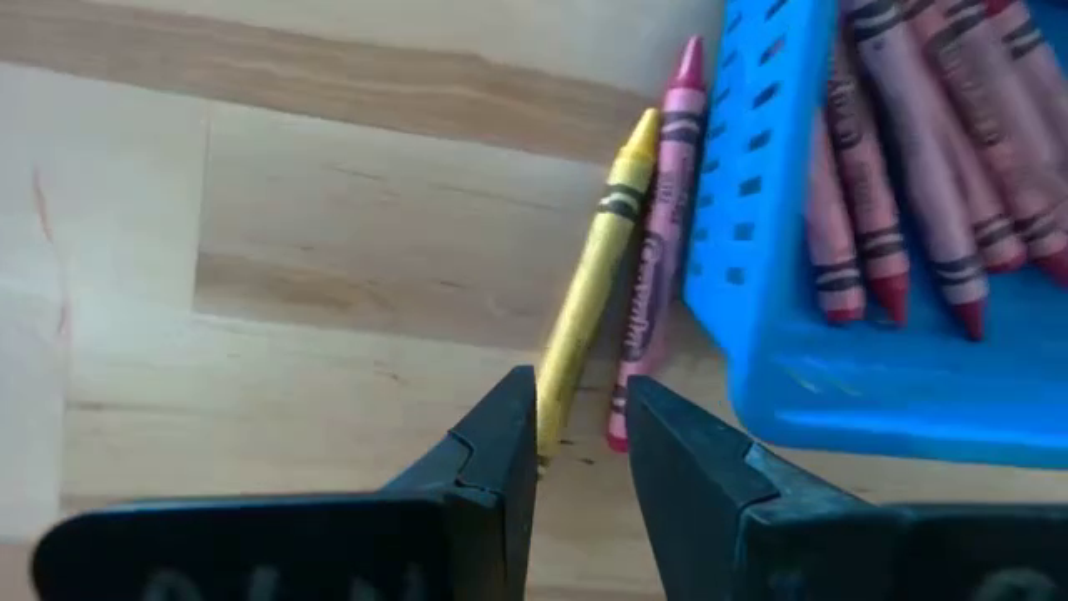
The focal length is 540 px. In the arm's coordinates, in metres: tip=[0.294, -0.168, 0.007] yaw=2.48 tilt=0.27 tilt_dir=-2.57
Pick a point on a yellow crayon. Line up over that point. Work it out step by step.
Yellow crayon: at (588, 292)
Going straight down, the gripper lands at: (585, 373)
Error right in the picture: about 0.000 m
Error up in the picture: about 0.018 m
Picture right, in the arm's axes = (cos(yaw), sin(yaw)) = (cos(2.48), sin(2.48)) = (-0.789, 0.614)
Picture up, in the arm's axes = (-sin(yaw), cos(yaw)) = (-0.614, -0.789)
Move = error right * picture right + error up * picture up = 0.000 * (-0.789, 0.614) + 0.018 * (-0.614, -0.789) = (-0.011, -0.014) m
Target = tip + move = (0.294, -0.168) + (-0.011, -0.014) = (0.283, -0.182) m
Length of the move = sqrt((-0.011)^2 + (-0.014)^2) = 0.018 m
Already lined up (within 0.02 m)? 0.018 < 0.02, so yes
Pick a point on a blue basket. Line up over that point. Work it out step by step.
Blue basket: at (753, 249)
Going straight down, the gripper lands at: (585, 373)
Error right in the picture: about 0.016 m
Error up in the picture: about 0.029 m
Picture right, in the arm's axes = (cos(yaw), sin(yaw)) = (cos(2.48), sin(2.48)) = (-0.789, 0.614)
Picture up, in the arm's axes = (-sin(yaw), cos(yaw)) = (-0.614, -0.789)
Move = error right * picture right + error up * picture up = 0.016 * (-0.789, 0.614) + 0.029 * (-0.614, -0.789) = (-0.030, -0.013) m
Target = tip + move = (0.294, -0.168) + (-0.030, -0.013) = (0.264, -0.181) m
Length of the move = sqrt((-0.030)^2 + (-0.013)^2) = 0.033 m
Already lined up (within 0.02 m)? 0.033 >= 0.02, so no
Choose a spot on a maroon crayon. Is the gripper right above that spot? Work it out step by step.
Maroon crayon: at (649, 267)
Going straight down, the gripper lands at: (585, 373)
Error right in the picture: about 0.014 m
Error up in the picture: about 0.024 m
Picture right, in the arm's axes = (cos(yaw), sin(yaw)) = (cos(2.48), sin(2.48)) = (-0.789, 0.614)
Picture up, in the arm's axes = (-sin(yaw), cos(yaw)) = (-0.614, -0.789)
Move = error right * picture right + error up * picture up = 0.014 * (-0.789, 0.614) + 0.024 * (-0.614, -0.789) = (-0.026, -0.010) m
Target = tip + move = (0.294, -0.168) + (-0.026, -0.010) = (0.268, -0.178) m
Length of the move = sqrt((-0.026)^2 + (-0.010)^2) = 0.028 m
Lined up (within 0.02 m)? 0.028 >= 0.02, so no
